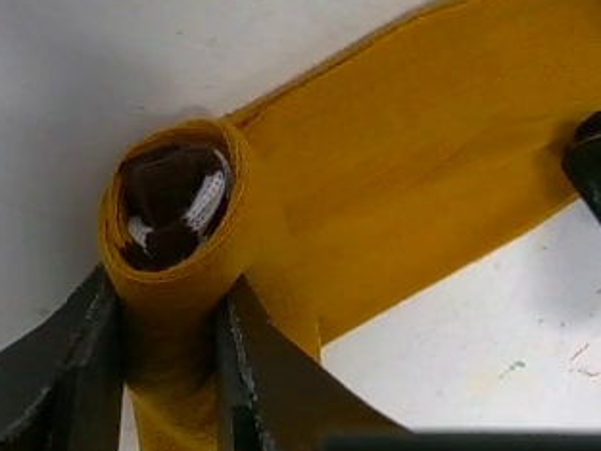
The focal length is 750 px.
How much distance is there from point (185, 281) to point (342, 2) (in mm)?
68

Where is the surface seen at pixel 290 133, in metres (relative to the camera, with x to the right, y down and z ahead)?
(-0.002, -0.020, 0.163)

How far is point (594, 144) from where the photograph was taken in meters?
0.19

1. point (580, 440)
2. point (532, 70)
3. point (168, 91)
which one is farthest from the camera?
point (532, 70)

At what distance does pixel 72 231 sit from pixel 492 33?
0.340 feet

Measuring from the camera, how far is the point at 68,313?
11.1 cm

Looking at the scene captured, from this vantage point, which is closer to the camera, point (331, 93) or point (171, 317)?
point (171, 317)

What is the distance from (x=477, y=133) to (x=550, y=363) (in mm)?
121

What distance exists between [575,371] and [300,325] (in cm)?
14.7

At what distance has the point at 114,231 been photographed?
0.14 meters

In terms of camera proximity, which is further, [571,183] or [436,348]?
[436,348]

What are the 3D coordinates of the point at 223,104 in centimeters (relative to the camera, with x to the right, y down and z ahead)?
(-1.6, -2.5, 15.5)

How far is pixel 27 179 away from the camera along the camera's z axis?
0.460 ft

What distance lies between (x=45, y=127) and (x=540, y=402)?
0.21 meters

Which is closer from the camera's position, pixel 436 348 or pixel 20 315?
pixel 20 315

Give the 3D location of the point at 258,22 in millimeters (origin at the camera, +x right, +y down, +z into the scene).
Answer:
(-9, -41, 150)

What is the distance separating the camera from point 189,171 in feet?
0.48

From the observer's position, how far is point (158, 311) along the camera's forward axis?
136 millimetres

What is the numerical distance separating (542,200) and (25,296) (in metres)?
0.14

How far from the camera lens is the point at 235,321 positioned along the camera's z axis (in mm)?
115

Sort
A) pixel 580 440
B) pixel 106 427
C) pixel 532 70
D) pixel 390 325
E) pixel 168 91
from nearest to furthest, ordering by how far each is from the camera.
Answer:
1. pixel 580 440
2. pixel 106 427
3. pixel 168 91
4. pixel 532 70
5. pixel 390 325

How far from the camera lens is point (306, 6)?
0.15 meters

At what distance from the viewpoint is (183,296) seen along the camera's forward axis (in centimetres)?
13.5
